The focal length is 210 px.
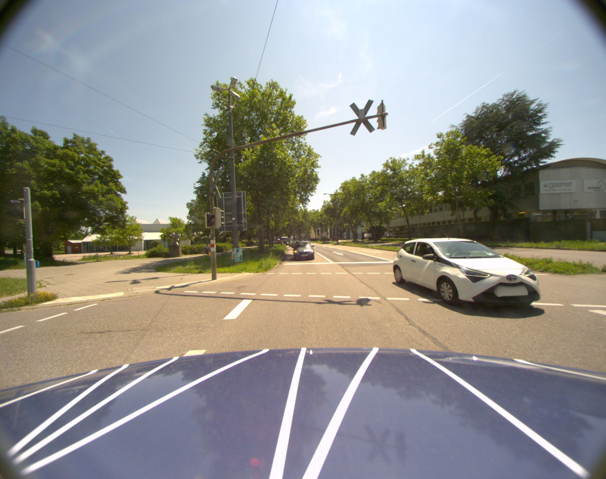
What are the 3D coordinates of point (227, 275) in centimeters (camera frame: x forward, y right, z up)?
(1131, -409, -177)

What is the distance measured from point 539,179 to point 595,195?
23.8ft

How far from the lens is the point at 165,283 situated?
30.3 ft

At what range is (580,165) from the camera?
25.3m

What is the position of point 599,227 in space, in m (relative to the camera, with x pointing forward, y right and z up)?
(21.52, 29.86, 1.40)

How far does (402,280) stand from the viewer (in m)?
6.67

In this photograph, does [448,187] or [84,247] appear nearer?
[448,187]

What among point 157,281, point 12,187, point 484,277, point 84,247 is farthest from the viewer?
point 84,247

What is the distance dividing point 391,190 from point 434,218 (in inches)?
596

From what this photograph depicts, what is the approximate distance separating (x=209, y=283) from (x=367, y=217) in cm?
4947

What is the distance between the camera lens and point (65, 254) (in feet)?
214

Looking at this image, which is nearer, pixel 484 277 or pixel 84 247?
pixel 484 277

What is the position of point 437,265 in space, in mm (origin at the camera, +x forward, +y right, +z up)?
(5247, 3277, -581)

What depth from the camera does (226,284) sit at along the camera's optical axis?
28.4ft

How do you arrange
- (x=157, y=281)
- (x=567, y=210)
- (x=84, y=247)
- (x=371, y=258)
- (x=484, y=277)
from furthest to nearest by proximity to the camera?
1. (x=84, y=247)
2. (x=567, y=210)
3. (x=371, y=258)
4. (x=157, y=281)
5. (x=484, y=277)

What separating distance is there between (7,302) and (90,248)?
89.9 meters

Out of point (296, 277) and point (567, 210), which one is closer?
point (296, 277)

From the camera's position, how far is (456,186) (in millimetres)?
24018

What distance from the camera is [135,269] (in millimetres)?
15840

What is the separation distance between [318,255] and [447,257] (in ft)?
52.7

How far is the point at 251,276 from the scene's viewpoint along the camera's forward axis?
1077cm

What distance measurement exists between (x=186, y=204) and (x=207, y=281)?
3927cm

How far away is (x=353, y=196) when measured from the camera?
160ft
